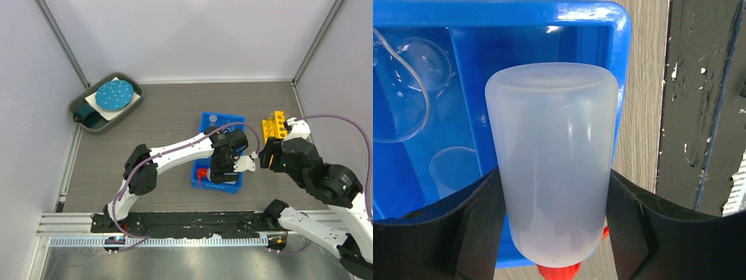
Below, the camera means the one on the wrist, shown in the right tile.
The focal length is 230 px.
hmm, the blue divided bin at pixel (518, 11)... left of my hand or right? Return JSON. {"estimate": "left"}
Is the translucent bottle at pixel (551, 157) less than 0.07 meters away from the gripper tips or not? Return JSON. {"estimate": true}
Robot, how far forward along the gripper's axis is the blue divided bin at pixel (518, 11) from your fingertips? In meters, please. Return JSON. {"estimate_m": 0.026}
